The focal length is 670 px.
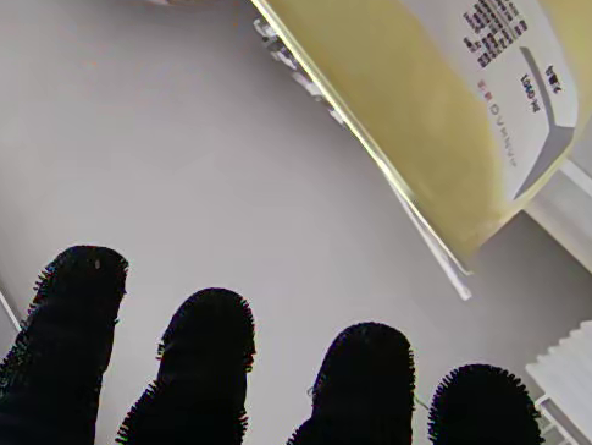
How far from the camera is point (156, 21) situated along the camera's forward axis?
0.541 metres

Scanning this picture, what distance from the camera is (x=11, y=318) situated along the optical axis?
46.7 centimetres

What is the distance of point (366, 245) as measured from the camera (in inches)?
19.06

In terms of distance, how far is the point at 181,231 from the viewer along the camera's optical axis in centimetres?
48.8

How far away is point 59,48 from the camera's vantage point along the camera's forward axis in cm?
53.7

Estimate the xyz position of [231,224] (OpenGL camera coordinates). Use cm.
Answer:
(-4.8, -0.1, -48.9)

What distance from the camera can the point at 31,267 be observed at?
48.1 cm

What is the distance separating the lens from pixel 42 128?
0.514m

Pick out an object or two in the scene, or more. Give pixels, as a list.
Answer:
- cream funnel (393,27)

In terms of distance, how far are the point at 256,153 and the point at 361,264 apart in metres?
0.109

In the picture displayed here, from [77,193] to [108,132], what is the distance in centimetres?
5.5

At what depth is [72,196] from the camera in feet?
1.633

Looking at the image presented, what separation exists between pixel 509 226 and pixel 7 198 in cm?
36.1

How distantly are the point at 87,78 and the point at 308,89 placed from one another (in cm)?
17.9

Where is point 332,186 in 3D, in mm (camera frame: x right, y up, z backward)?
(22, 26, -496)
